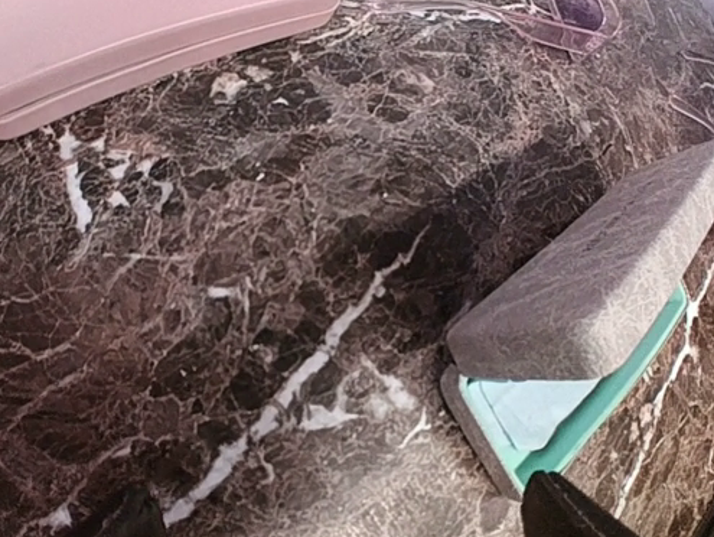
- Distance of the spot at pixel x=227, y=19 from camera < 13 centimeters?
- No
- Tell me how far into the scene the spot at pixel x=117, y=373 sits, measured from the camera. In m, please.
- Approx. 0.143 meters
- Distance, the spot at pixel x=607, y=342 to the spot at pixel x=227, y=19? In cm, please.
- Approx. 16.1 centimeters
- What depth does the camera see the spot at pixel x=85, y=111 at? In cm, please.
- Approx. 15.8 centimeters
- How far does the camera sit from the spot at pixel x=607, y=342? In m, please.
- Approx. 0.111 meters
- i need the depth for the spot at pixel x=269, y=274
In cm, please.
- Approx. 17.1 centimeters
